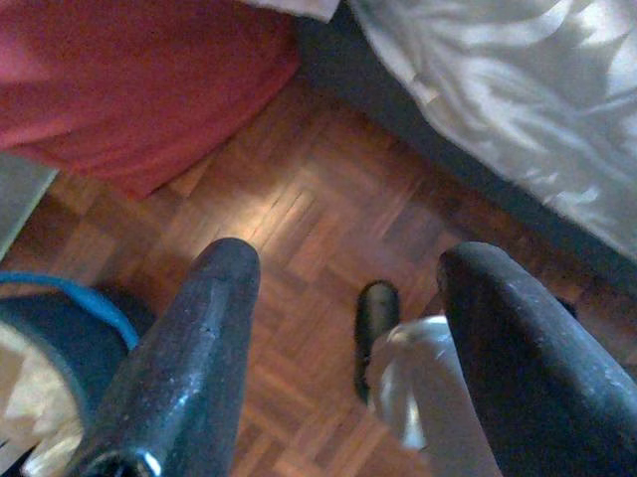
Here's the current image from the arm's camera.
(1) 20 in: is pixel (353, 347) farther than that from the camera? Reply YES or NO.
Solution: YES
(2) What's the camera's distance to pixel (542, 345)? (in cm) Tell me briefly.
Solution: In this image, the depth of pixel (542, 345) is roughly 6.3 cm.
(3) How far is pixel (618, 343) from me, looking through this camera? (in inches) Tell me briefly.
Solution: Pixel (618, 343) is at a depth of 25.0 in.
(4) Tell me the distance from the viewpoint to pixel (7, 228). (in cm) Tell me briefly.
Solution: Along the camera's viewing axis, pixel (7, 228) is 61.9 cm out.
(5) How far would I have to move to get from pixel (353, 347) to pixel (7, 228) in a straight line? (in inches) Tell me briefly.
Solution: The distance of pixel (353, 347) from pixel (7, 228) is about 22.7 in.
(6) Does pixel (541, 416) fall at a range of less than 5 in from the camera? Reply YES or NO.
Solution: YES
